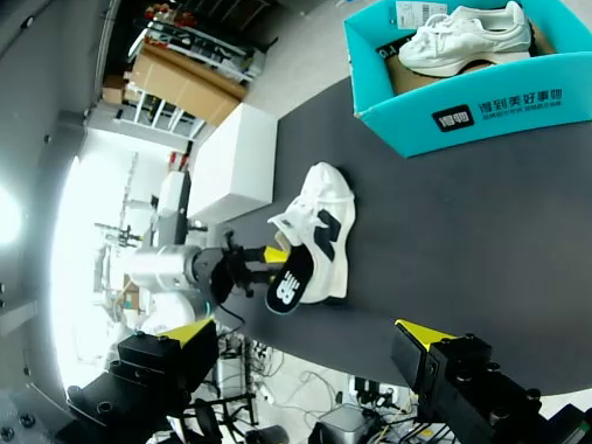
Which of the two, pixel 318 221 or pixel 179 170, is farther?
pixel 179 170

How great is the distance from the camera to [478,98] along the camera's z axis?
223 mm

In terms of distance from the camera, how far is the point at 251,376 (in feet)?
6.021

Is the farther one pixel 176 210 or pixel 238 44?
pixel 238 44

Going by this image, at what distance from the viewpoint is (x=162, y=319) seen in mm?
449

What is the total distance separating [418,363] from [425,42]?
1.622 ft

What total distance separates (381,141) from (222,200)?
0.450m

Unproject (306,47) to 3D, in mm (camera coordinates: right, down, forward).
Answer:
(94, -1989, 2301)

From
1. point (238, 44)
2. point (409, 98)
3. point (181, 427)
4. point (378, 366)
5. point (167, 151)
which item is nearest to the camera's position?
point (409, 98)

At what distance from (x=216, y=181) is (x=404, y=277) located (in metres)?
0.574

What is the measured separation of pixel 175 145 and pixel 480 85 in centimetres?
541.3

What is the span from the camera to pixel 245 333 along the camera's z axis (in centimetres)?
71.5

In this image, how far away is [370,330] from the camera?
406mm

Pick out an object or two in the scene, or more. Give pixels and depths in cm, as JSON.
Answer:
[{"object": "shoebox", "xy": [480, 91], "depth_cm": 21.0}, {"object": "shoe", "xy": [317, 230], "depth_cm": 44.7}]

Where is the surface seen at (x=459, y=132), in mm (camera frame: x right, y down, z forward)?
(250, -144, 305)

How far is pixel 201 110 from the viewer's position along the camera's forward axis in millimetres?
3349

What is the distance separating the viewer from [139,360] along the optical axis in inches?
2.38

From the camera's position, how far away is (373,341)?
39.5 centimetres
